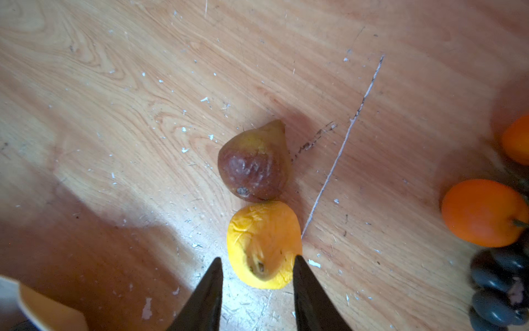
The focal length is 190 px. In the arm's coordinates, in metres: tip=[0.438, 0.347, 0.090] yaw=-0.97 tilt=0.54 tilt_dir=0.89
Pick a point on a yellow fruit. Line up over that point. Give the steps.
Yellow fruit: pixel (263, 229)
Where the gripper would land: (260, 251)
Error right in the picture ≈ 0.001 m
Error up in the picture ≈ 0.008 m
Picture right, in the arm's axes = (cos(yaw), sin(yaw)) = (cos(-0.97), sin(-0.97)) = (0.565, -0.825)
Picture up, in the arm's axes = (-sin(yaw), cos(yaw)) = (0.825, 0.565)
Move = error right * picture right + error up * picture up = 0.001 * (0.565, -0.825) + 0.008 * (0.825, 0.565) = (0.007, 0.004) m
Target = tip + move = (0.438, 0.347) + (0.007, 0.004) = (0.445, 0.351) m
Distance to move = sqrt(0.007^2 + 0.004^2) = 0.008 m
Lined up already (within 0.02 m)? 0.008 < 0.02, so yes
